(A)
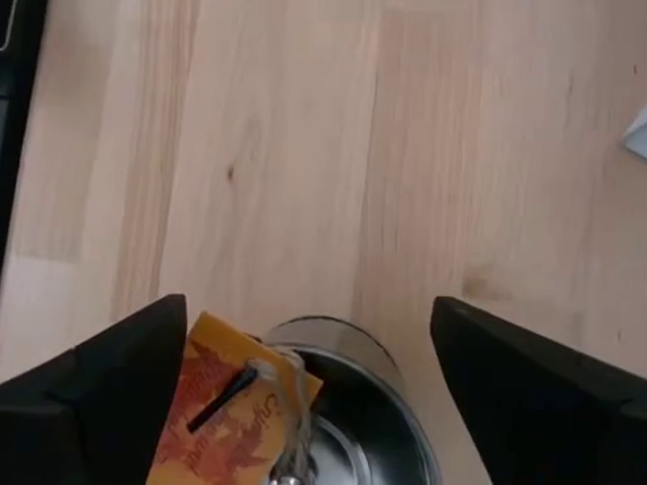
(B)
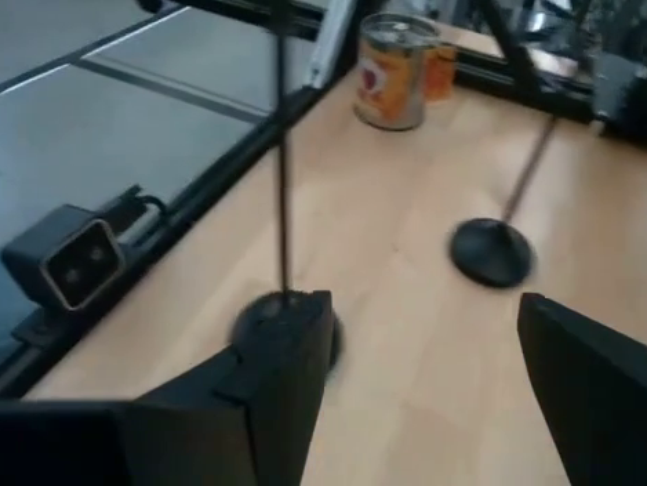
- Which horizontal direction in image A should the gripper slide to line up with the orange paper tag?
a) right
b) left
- b
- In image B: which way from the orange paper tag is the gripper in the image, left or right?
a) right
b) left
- b
